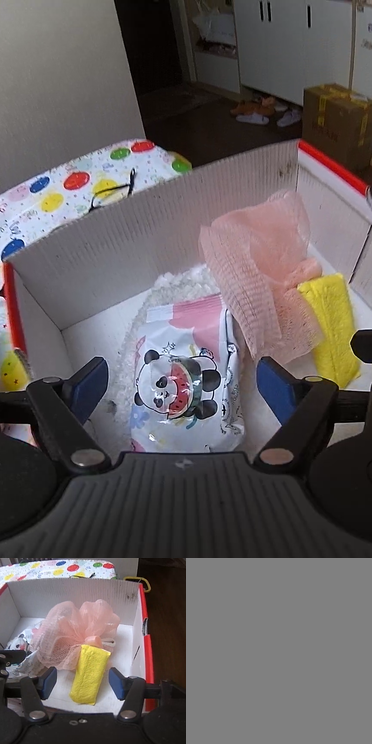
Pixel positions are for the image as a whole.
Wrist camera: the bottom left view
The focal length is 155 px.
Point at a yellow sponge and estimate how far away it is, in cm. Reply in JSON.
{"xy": [90, 673], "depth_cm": 21.0}
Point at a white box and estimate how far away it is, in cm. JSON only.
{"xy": [66, 592], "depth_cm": 28.2}
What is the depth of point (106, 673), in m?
0.251
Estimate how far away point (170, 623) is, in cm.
124.1
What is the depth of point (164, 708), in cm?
6.0
